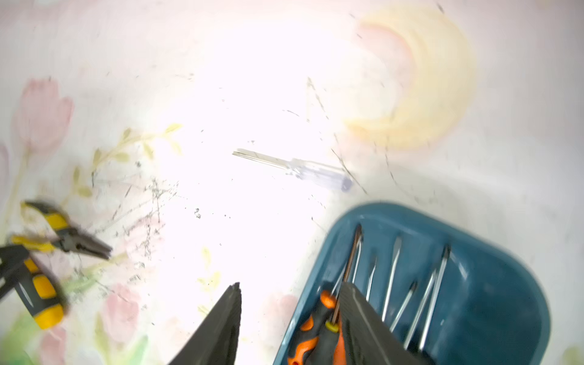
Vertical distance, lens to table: 243 mm
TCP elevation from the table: 147 mm
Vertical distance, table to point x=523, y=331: 61 mm
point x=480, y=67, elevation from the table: 0 mm
